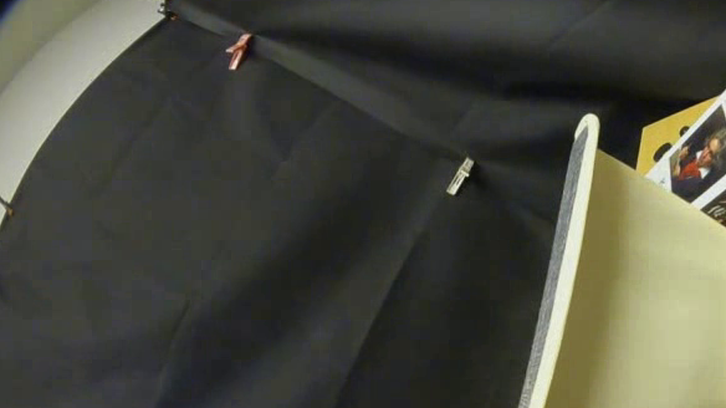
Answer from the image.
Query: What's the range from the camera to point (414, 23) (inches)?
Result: 33.1 inches
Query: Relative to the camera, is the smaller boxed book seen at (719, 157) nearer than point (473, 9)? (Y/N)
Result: Y
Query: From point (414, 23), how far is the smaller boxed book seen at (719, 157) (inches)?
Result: 27.6 inches
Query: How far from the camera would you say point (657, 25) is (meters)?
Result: 0.547 meters
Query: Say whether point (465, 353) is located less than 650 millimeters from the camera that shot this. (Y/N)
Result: N
